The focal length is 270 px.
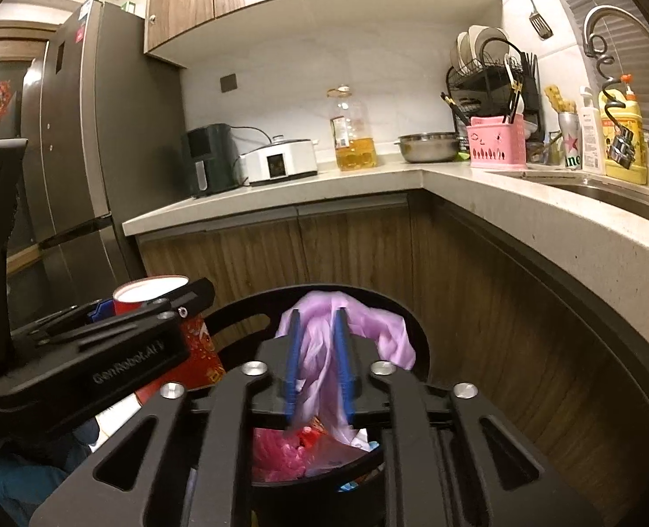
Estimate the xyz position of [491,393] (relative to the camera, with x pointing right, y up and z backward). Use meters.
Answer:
(0.267, -0.210, -0.331)

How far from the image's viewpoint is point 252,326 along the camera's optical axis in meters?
0.851

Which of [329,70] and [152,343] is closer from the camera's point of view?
[152,343]

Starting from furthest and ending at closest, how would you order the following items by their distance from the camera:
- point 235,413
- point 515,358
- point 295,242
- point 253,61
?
point 253,61 → point 295,242 → point 515,358 → point 235,413

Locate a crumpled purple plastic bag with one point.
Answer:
[366, 329]

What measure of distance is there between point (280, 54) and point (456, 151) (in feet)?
2.976

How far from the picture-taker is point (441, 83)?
37.54 inches

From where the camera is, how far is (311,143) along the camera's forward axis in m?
0.919

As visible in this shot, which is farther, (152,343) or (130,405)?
(130,405)

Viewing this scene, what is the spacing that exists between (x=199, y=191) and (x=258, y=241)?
44.8 cm

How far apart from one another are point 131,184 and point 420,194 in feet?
3.237

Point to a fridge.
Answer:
(74, 148)

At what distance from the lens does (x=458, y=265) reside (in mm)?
505

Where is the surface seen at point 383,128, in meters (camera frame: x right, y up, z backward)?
(0.268, 0.597, -1.074)

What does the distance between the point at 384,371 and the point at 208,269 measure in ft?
2.644

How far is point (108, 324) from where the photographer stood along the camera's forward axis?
3.15 inches

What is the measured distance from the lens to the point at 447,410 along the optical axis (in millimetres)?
70

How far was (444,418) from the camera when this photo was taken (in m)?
0.070

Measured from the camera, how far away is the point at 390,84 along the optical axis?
0.992 metres
